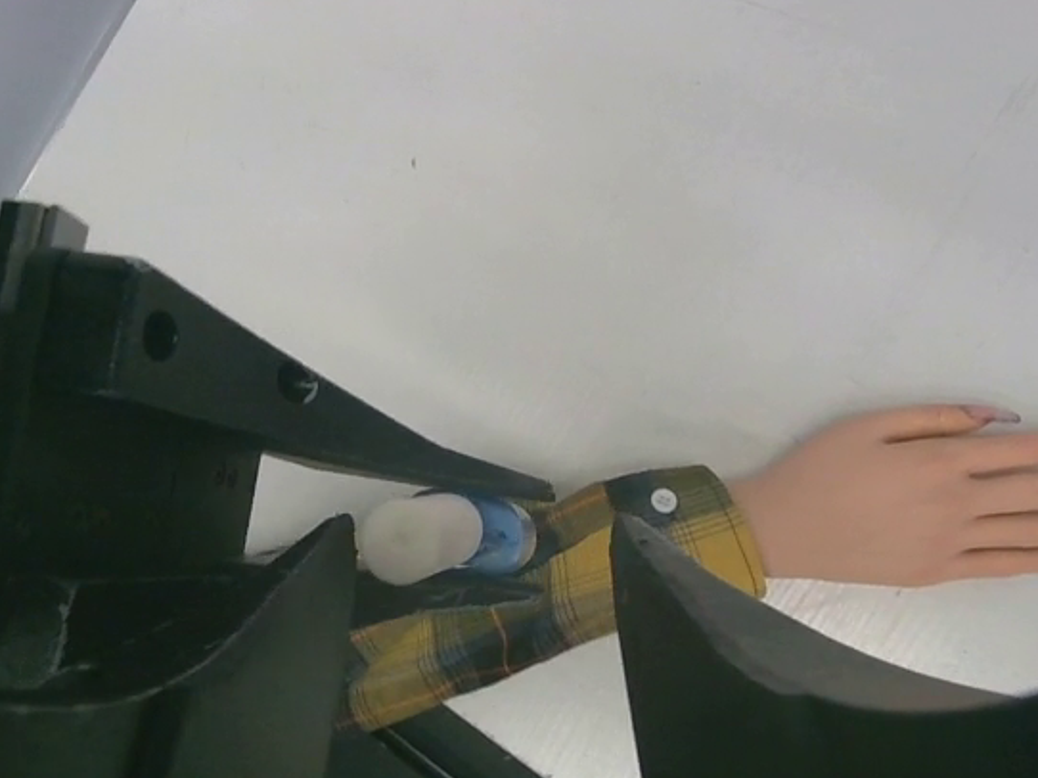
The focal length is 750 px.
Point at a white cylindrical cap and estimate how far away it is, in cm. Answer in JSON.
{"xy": [424, 535], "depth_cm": 15.6}
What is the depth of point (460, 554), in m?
0.169
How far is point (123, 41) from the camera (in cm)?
57.2
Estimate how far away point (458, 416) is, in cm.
44.8
